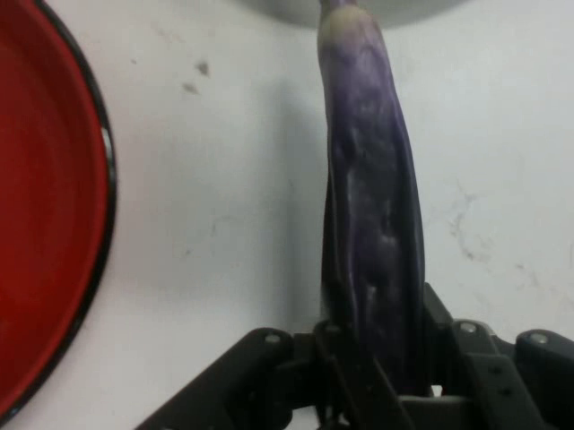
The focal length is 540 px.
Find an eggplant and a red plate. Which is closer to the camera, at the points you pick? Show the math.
Eggplant: pixel (372, 225), depth ≈ 16.1 cm
Red plate: pixel (46, 206), depth ≈ 25.3 cm
Compare the depths: 16.1 < 25.3
Closer to the camera: eggplant
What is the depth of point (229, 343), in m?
0.251
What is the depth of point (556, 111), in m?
0.264
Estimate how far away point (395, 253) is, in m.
0.159
